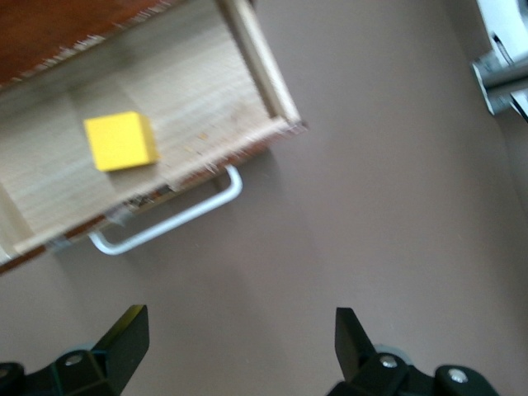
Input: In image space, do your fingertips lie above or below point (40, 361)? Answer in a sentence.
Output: The fingertips appear above point (40, 361) in the camera image.
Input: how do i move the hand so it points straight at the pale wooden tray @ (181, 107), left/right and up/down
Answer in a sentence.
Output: Lining the jaws up with the pale wooden tray @ (181, 107) requires a translation of 0.079 metres left and 0.138 metres up.
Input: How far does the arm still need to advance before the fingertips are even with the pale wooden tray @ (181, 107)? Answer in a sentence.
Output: Only counting the approach direction, the pale wooden tray @ (181, 107) is forward of the fingertip plane by 0.202 metres.
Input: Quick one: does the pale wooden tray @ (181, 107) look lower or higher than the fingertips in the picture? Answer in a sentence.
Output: The pale wooden tray @ (181, 107) is higher in the picture.
